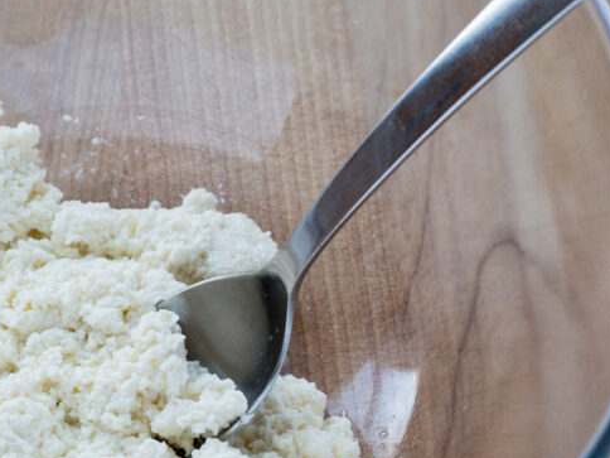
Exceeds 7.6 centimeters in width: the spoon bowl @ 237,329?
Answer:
no
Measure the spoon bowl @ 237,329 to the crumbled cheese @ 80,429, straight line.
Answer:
4.8 centimeters
